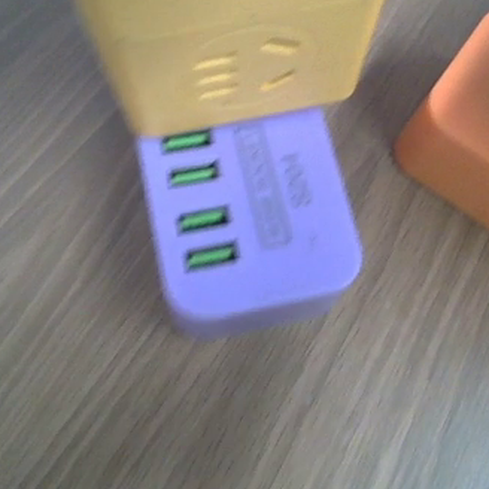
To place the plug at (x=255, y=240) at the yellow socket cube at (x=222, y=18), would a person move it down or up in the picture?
up
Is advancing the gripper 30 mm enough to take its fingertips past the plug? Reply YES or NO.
NO
